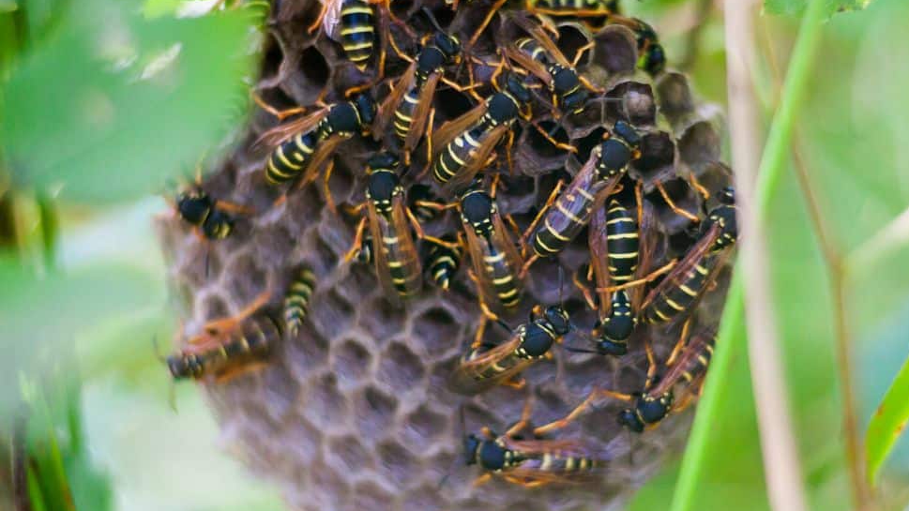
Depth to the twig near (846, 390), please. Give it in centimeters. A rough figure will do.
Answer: ~16cm
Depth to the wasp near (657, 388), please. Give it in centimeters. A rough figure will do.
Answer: ~16cm
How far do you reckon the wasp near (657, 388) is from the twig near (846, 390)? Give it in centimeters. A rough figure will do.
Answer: ~2cm
